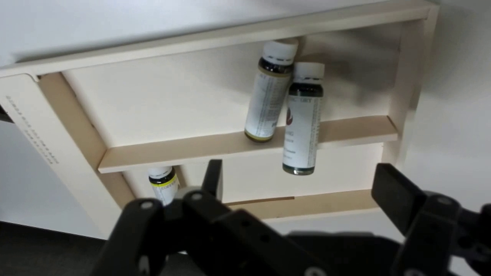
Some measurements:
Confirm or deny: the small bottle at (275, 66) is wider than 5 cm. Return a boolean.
false
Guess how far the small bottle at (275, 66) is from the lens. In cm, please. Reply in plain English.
The camera sees the small bottle at (275, 66) at a depth of 18.1 cm.
